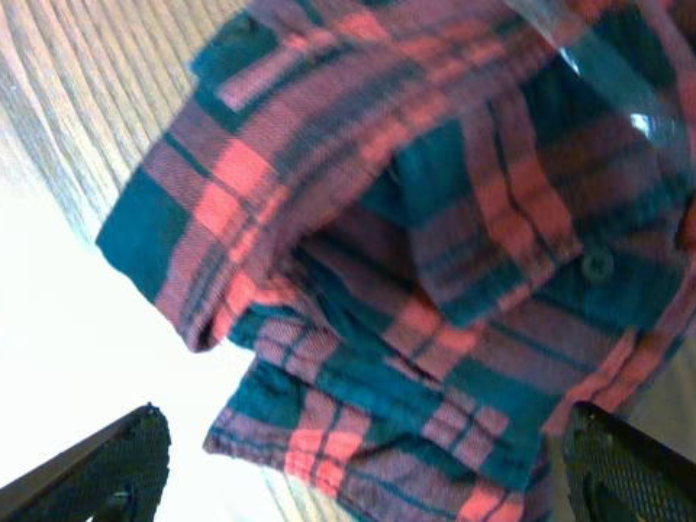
> Is the robot's tool lined up with the plaid shirt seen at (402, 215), allowing 1 cm of error? (Y/N)
N
> How much further along its pointing direction must the tool tip go to reach the level of the plaid shirt?
Approx. 6.4 cm
